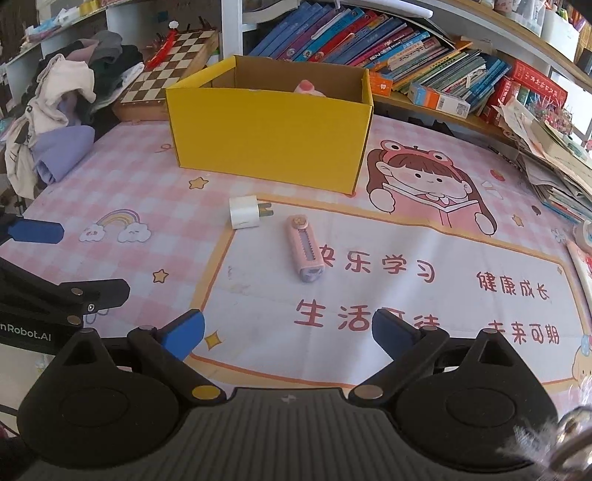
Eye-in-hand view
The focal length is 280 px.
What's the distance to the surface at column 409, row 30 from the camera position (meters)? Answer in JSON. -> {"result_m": 0.419}
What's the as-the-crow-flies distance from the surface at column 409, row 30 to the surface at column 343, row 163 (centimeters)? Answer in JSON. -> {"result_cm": 44.6}
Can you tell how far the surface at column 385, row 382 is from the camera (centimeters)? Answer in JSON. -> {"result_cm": 6.1}
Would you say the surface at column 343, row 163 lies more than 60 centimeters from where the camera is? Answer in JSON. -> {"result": false}
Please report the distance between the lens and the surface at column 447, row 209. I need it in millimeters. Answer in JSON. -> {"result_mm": 325}
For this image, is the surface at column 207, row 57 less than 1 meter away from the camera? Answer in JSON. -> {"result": true}
